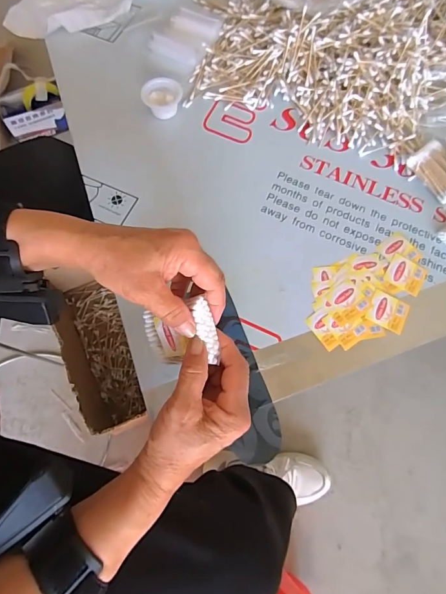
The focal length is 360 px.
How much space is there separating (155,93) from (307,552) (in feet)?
2.846

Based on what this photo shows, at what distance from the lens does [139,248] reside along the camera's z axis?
0.266 metres

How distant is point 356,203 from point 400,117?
0.133 metres

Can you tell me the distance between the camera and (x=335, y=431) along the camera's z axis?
2.655 ft

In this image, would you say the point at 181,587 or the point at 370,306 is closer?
the point at 181,587

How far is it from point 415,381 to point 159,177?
2.360ft

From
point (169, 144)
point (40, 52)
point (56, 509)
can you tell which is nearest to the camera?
point (56, 509)

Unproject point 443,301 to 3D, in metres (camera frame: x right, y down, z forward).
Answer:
(0.259, 0.005, 0.424)

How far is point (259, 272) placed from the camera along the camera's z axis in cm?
43.0

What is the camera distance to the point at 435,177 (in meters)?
0.452

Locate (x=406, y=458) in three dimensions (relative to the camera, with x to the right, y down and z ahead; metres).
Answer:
(0.391, 0.341, 0.786)

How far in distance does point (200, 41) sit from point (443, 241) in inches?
17.19

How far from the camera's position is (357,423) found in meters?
0.813

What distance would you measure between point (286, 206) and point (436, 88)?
10.94 inches

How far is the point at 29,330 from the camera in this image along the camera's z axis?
2.801 feet

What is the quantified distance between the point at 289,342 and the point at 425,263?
198 millimetres

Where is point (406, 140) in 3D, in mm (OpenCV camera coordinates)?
(243, -208, 469)

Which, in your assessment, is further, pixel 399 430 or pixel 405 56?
pixel 399 430

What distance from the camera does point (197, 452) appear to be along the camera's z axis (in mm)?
276

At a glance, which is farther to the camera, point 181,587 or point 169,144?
point 169,144

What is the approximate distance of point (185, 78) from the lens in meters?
0.511

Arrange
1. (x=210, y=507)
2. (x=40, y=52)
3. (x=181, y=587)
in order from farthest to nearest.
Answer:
(x=40, y=52)
(x=210, y=507)
(x=181, y=587)

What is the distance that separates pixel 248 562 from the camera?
32.2 cm
